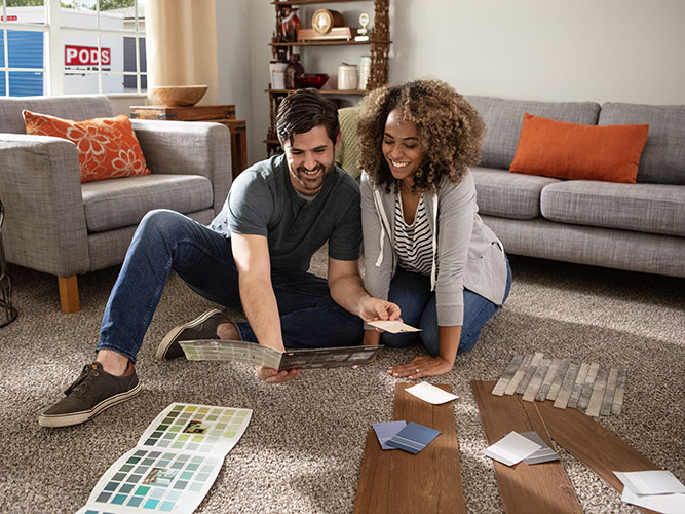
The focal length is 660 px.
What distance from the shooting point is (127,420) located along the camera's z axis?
167 centimetres

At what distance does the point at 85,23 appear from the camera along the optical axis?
4.00 meters

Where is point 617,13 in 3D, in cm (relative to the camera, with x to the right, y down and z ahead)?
(149, -131, 361)

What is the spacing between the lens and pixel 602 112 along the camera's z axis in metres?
3.41

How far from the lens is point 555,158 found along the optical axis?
3.21 m

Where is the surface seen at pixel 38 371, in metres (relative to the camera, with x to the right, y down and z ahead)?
(-0.90, 0.34, 1.95)

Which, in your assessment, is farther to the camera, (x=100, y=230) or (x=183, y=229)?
(x=100, y=230)

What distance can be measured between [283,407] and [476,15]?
3088 millimetres

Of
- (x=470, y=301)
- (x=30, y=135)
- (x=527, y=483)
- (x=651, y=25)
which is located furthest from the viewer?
(x=651, y=25)

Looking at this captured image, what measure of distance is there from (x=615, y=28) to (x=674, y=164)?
3.19ft

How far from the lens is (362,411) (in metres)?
1.74

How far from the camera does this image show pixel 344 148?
360 cm

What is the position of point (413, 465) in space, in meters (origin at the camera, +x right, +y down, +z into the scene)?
(0.16, 0.46, 1.48)

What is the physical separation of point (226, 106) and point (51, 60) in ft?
3.36

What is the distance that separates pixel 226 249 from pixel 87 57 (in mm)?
2688

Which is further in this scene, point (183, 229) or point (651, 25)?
point (651, 25)

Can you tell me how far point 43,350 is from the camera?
6.91ft

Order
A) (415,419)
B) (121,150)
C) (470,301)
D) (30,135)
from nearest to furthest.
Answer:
(415,419), (470,301), (30,135), (121,150)

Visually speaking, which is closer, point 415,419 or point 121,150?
point 415,419

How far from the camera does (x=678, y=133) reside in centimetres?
313

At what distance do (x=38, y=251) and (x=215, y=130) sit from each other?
3.32 feet

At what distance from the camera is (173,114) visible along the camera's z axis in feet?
12.3

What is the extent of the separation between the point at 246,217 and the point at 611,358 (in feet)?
4.13
